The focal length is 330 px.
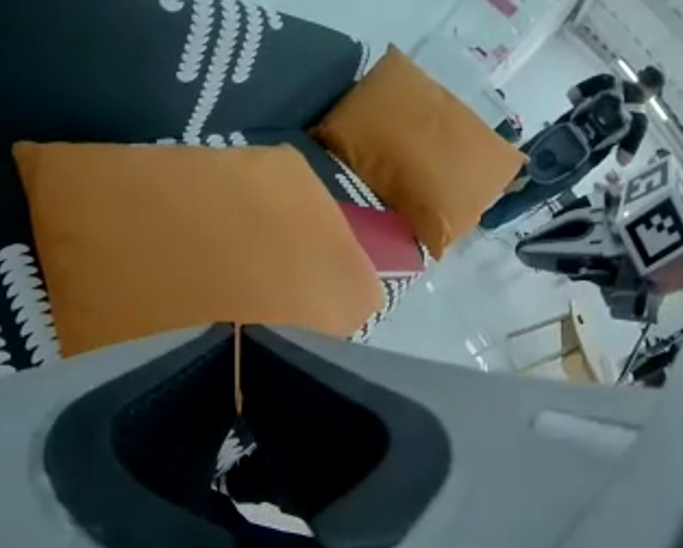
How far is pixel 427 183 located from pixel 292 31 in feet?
1.74

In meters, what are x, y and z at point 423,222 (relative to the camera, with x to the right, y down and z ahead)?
(0.227, -0.133, 0.936)

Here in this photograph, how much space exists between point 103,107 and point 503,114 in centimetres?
244.4

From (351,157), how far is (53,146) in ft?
2.58

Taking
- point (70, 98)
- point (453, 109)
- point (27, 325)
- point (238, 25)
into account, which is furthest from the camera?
point (453, 109)

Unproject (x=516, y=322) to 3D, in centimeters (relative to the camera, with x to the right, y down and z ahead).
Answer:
(137.0, 42.7, 270.3)

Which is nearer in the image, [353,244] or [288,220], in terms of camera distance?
[288,220]

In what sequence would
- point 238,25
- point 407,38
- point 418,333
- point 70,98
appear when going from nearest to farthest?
point 70,98, point 238,25, point 407,38, point 418,333

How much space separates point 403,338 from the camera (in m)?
1.82

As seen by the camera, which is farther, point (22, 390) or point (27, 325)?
point (27, 325)

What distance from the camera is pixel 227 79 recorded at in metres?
0.54

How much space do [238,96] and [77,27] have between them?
38.2cm

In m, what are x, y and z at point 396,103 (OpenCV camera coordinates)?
(0.178, -0.462, 0.862)

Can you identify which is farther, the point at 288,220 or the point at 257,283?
the point at 288,220

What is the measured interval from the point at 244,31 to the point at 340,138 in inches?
18.09

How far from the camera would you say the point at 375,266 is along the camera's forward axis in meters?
0.71

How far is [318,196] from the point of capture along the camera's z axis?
23.29 inches

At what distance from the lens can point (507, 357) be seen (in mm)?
2383

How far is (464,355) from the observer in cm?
209.0

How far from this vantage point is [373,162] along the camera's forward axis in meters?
0.91

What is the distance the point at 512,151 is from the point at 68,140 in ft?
3.49

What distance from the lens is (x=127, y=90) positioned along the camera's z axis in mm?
388

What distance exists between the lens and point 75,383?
0.06 meters
